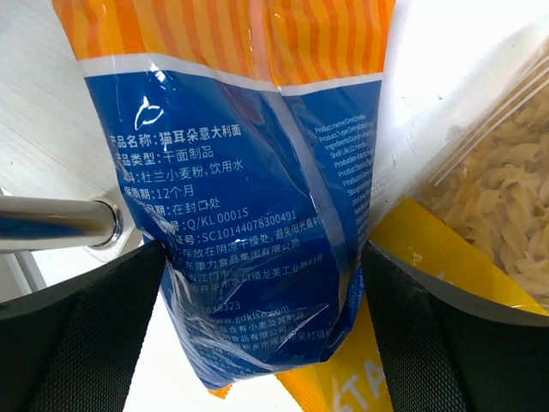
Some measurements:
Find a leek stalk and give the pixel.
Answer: I don't see the leek stalk anywhere in the frame.
